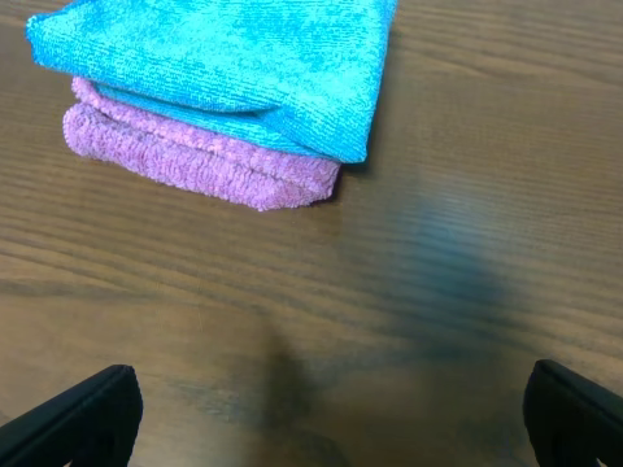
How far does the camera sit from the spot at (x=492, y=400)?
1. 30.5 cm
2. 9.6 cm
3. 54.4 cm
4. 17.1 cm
4.
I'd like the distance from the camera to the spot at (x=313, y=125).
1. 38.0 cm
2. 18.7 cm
2.
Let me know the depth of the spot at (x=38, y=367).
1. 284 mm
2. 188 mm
2.
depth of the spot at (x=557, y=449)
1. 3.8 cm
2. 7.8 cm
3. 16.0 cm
2.
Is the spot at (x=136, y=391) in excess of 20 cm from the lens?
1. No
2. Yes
1.
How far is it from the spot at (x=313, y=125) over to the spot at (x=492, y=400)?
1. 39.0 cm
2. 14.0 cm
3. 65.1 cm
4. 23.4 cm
2.
